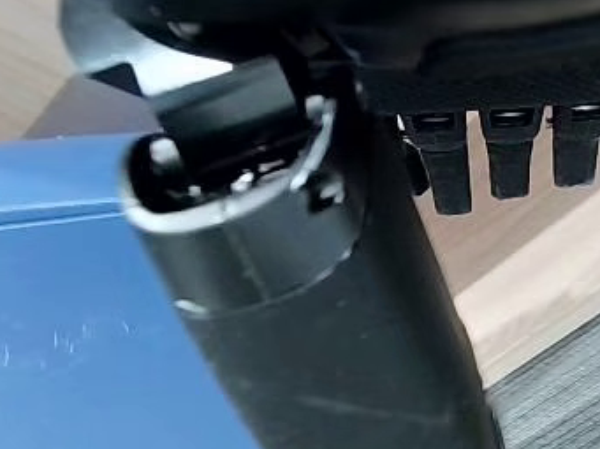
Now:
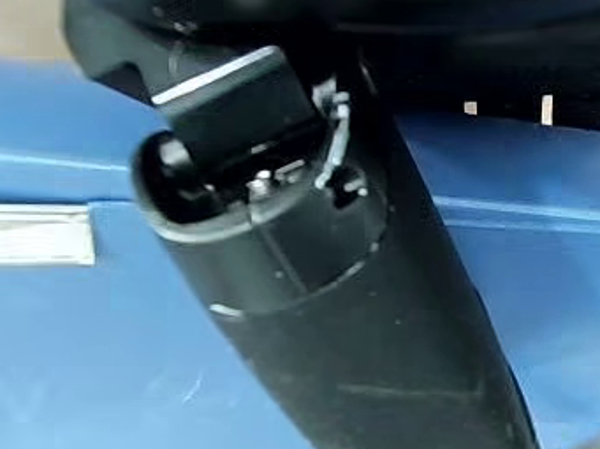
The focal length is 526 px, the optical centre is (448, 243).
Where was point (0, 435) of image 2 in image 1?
out of view
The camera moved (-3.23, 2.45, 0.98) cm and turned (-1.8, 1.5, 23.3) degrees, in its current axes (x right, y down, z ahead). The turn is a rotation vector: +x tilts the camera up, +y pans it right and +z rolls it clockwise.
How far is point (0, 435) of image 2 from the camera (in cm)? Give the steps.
Same point in image 1: out of view, so can't triangulate
Depth by eye ≈ 9.6 cm
